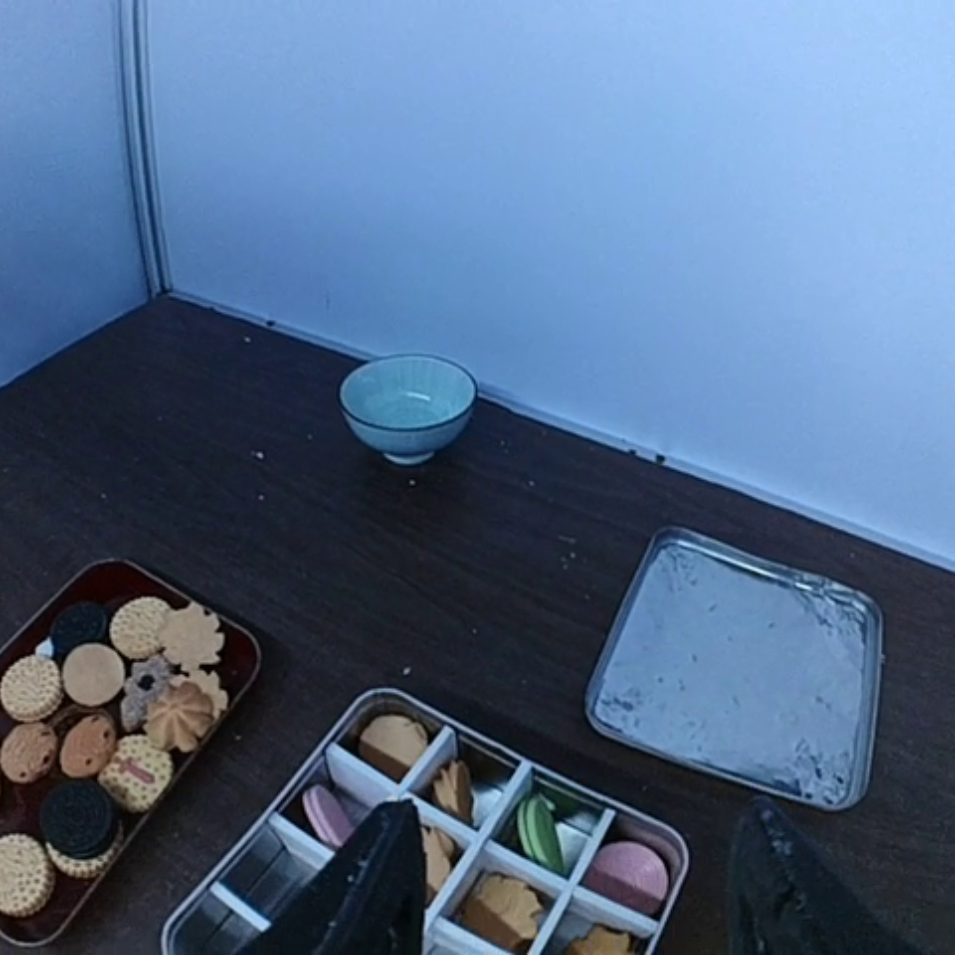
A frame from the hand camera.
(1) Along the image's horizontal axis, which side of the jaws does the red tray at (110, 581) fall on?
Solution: left
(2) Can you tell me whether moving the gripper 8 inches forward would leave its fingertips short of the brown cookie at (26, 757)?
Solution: no
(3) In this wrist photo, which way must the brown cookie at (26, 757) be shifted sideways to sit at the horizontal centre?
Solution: right
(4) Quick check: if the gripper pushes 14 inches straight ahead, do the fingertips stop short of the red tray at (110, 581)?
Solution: no
